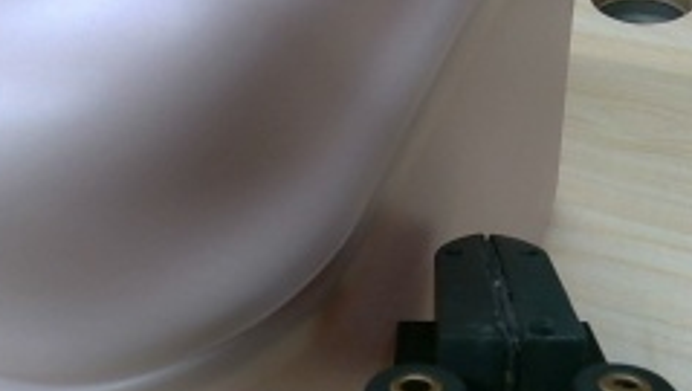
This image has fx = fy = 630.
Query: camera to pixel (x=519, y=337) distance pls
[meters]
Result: roughly 0.076 meters
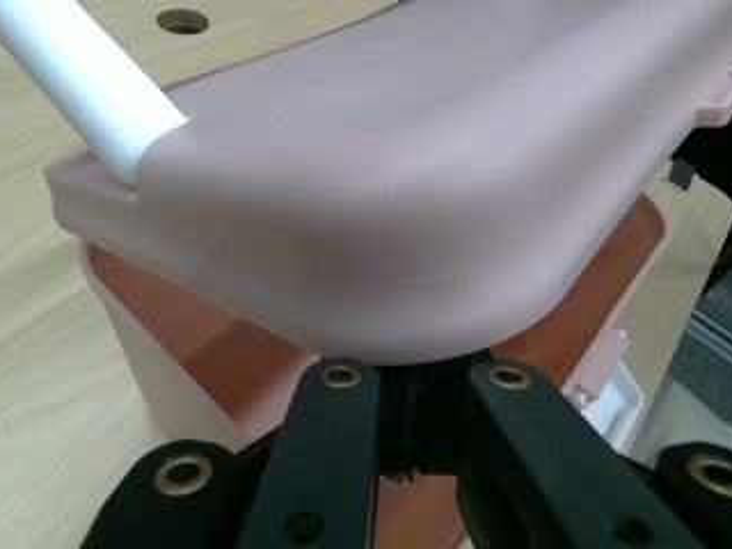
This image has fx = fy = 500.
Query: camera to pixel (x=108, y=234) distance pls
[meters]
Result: roughly 0.132 meters
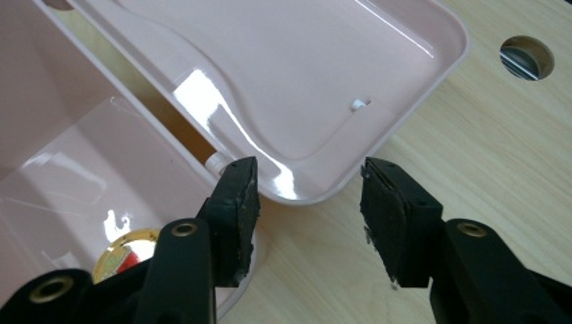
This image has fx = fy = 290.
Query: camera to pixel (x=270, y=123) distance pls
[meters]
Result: roughly 0.158 meters
